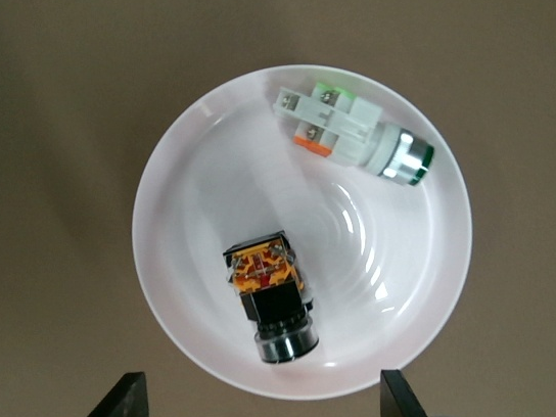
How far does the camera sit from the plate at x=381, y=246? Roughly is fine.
9 inches

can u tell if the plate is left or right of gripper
right

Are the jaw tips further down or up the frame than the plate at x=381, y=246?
down

